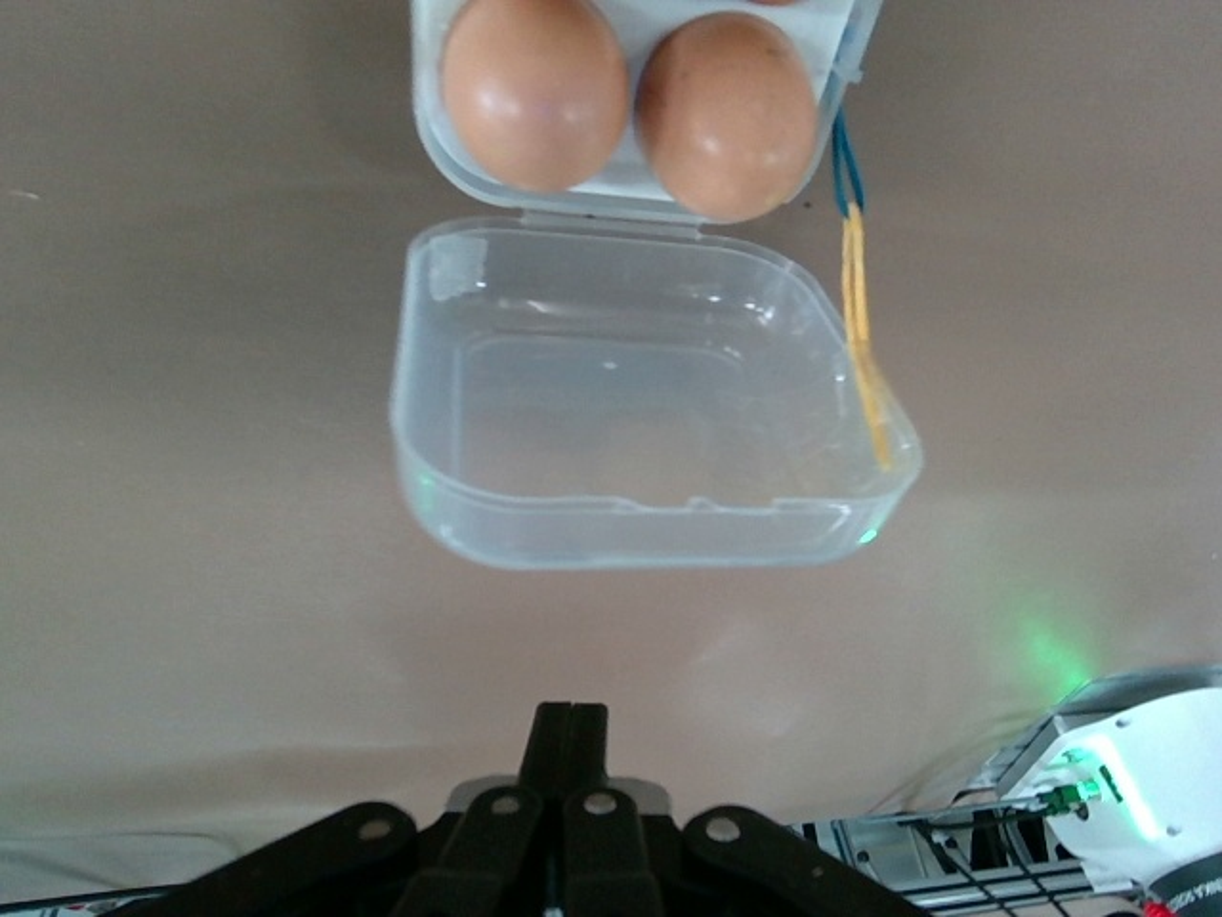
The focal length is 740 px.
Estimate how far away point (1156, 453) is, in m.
0.367
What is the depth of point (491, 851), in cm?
10.3
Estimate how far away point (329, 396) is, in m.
0.267
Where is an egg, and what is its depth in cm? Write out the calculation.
Location: (537, 94)
Endpoints: (442, 96), (629, 96)
Size in the image = 629 - 442 = 187 px
Physical size ~ 4.0 cm
Depth = focal length * physical size / size in the image = 740 * 4.0 / 187 = 15.8 cm
